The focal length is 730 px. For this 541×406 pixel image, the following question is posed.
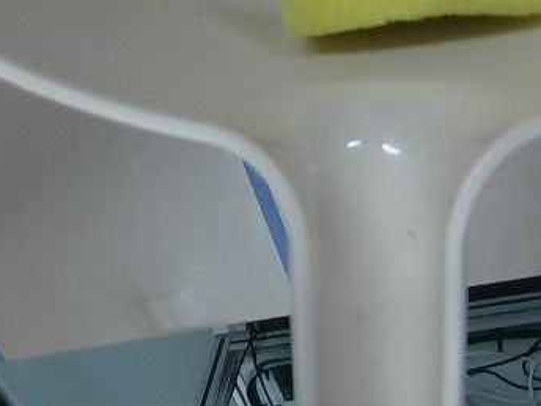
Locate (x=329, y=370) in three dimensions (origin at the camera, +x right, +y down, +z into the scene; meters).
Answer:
(0.011, 0.032, 0.137)

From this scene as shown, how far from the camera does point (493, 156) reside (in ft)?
0.421

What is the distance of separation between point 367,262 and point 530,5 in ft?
0.250

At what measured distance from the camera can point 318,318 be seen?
13.7 cm

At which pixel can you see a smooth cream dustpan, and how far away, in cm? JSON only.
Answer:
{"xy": [382, 280], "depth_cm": 13.3}

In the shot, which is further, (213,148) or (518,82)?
(213,148)

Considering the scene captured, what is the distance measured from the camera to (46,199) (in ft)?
1.523

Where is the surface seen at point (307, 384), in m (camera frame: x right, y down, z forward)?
(0.007, 0.036, 0.141)

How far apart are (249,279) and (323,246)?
0.341m

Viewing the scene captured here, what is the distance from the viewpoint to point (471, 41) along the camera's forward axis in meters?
0.167

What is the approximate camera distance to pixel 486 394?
1391mm

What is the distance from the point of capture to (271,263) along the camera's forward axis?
466mm

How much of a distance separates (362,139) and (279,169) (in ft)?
0.058

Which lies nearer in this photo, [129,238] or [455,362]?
[455,362]

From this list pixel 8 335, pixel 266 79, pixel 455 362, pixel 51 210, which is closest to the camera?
pixel 455 362

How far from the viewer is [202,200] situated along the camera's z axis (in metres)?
0.450

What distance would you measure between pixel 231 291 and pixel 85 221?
0.103 meters

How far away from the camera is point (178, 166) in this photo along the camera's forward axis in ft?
1.445
